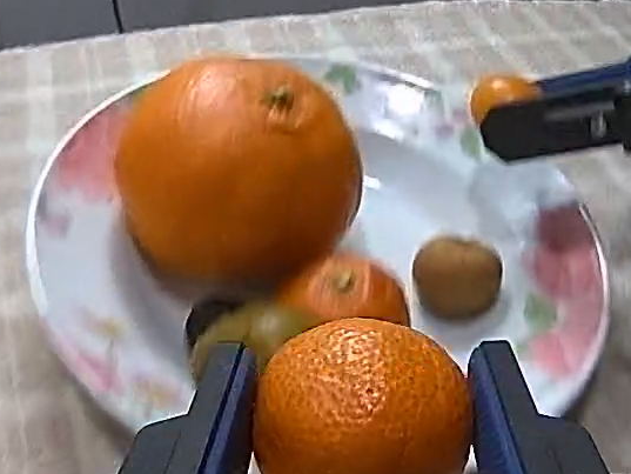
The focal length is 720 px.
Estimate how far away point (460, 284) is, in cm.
21.8
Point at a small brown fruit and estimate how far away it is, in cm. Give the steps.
Pixel: (458, 273)
Opposite edges: (457, 237), (457, 319)
Size in the image = 319 − 237 = 82 px
Real size ≈ 2.6 cm
Distance = focal length × real size ÷ size in the image = 720 × 2.6 ÷ 82 = 22.8 cm
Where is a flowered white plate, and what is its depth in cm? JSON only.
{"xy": [113, 315], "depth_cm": 18.5}
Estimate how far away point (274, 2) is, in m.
0.572
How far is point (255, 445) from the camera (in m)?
0.112
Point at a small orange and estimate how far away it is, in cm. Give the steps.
Pixel: (348, 284)
Opposite edges: (288, 283), (403, 290)
Size in the image = √((403 − 288)² + (290 − 283)²) = 115 px
Real size ≈ 3.1 cm
Distance = focal length × real size ÷ size in the image = 720 × 3.1 ÷ 115 = 19.4 cm
